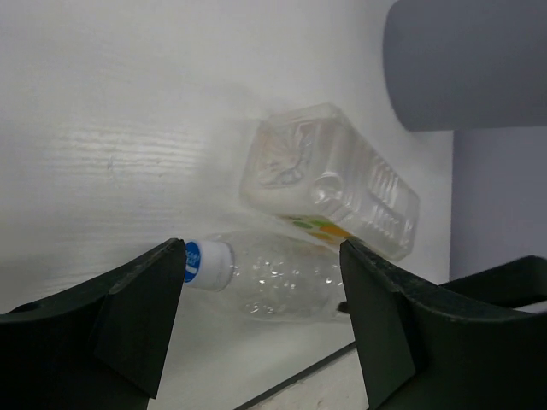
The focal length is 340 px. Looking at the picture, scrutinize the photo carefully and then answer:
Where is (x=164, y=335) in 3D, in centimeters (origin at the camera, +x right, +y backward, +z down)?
(-4.2, -12.4, 4.7)

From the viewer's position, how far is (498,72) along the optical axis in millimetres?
355

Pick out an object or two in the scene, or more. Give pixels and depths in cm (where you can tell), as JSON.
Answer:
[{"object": "larger bottle", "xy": [342, 189], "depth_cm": 23.3}, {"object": "small bottle", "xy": [273, 277]}]

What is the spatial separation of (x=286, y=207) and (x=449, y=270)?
1.884 feet

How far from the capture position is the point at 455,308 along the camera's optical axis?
73 millimetres

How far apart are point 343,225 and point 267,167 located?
72 millimetres

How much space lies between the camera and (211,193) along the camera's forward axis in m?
0.244

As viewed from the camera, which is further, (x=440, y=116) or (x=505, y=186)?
(x=505, y=186)

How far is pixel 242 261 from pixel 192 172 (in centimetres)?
7.4

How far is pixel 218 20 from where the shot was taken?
0.794 ft

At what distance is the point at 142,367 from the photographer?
0.103m

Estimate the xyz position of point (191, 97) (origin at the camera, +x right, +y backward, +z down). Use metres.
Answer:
(-0.058, -0.228, -0.077)

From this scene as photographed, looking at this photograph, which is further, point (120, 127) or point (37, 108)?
point (120, 127)

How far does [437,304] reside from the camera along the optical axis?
7.7 cm

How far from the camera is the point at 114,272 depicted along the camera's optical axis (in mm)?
104

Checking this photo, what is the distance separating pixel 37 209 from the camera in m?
0.166

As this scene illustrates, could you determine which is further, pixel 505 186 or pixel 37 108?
pixel 505 186

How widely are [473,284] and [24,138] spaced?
24.5 cm
